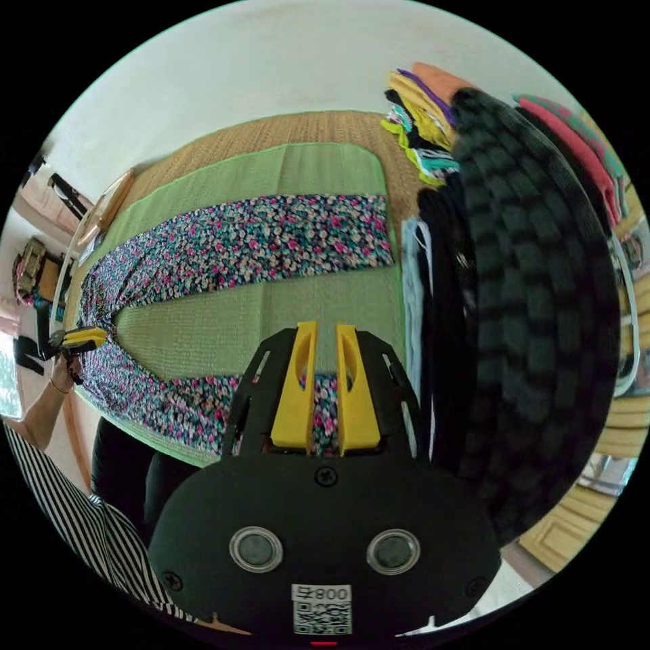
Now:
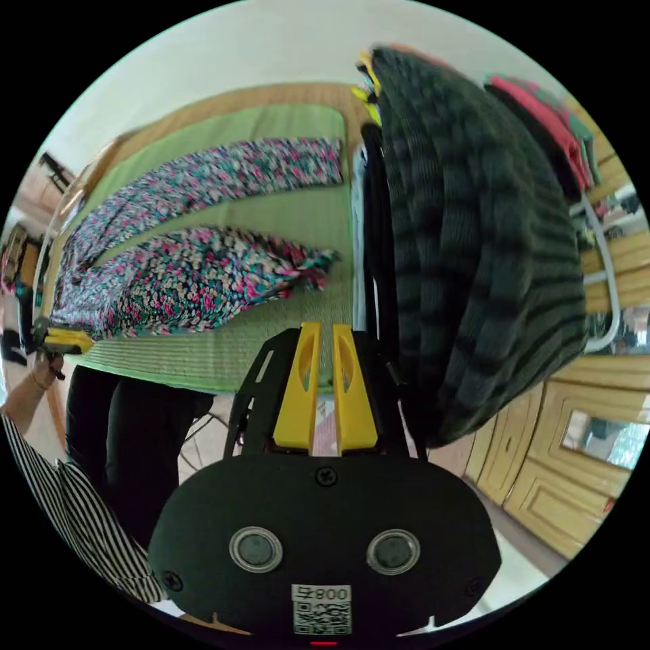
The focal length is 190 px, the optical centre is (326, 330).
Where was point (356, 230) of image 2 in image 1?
[410, 330]
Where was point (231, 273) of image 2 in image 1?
hidden
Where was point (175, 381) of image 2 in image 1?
hidden
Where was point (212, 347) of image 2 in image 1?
hidden
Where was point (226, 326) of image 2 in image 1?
hidden
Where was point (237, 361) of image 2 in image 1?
hidden
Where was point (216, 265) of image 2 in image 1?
hidden
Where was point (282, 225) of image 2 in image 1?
[327, 321]
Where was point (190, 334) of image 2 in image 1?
hidden
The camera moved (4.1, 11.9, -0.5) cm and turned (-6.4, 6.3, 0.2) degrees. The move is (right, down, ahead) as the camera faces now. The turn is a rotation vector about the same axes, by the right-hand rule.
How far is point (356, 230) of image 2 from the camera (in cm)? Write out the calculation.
In image 1: (410, 330)
Lens distortion: too large to triangulate
Depth ≈ 25.7 cm
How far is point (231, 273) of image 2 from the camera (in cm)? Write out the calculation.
In image 1: hidden, so can't triangulate
Depth ≈ 23.2 cm
